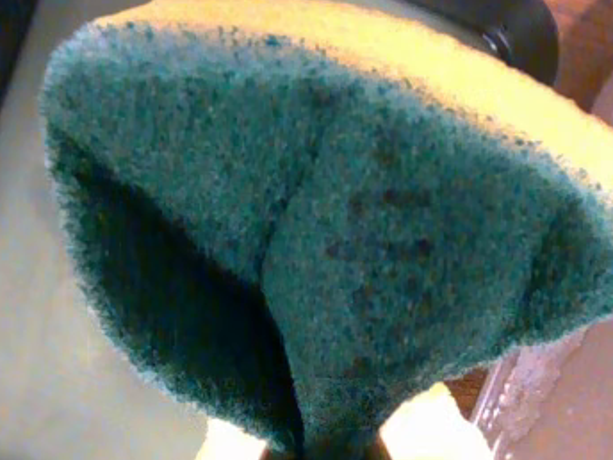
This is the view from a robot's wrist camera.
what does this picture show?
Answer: a close-up of a folded sponge with a dark green side and a yellow side, pinched at the bottom, with a greyish surface and some brown wood behind it.
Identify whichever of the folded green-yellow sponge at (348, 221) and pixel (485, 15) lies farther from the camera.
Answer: pixel (485, 15)
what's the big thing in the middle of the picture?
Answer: a green and yellow sponge
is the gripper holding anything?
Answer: yes, it's pinching a folded green and yellow sponge.
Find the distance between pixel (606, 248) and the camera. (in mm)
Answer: 62 millimeters
